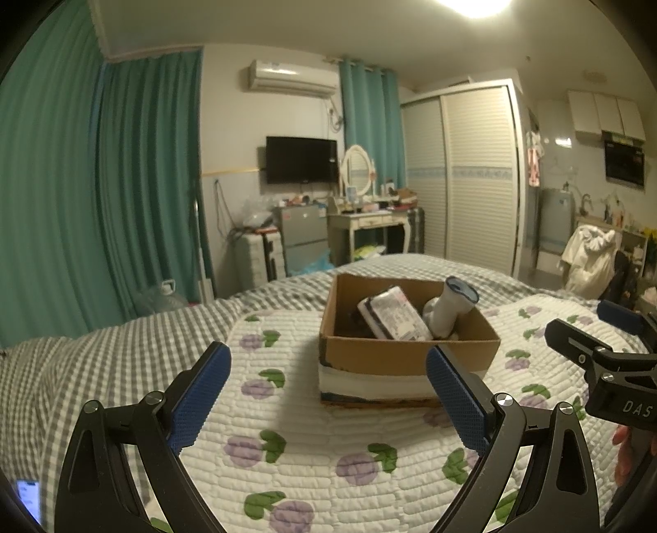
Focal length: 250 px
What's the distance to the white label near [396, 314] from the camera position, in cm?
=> 35.0 centimetres
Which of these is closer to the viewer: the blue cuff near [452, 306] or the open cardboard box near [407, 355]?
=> the open cardboard box
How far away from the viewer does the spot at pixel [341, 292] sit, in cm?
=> 42.5 centimetres
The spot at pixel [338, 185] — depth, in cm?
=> 239.1 centimetres
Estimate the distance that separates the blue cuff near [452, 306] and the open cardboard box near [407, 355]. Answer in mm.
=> 133 millimetres
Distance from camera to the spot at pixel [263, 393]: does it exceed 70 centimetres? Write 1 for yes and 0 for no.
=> 0
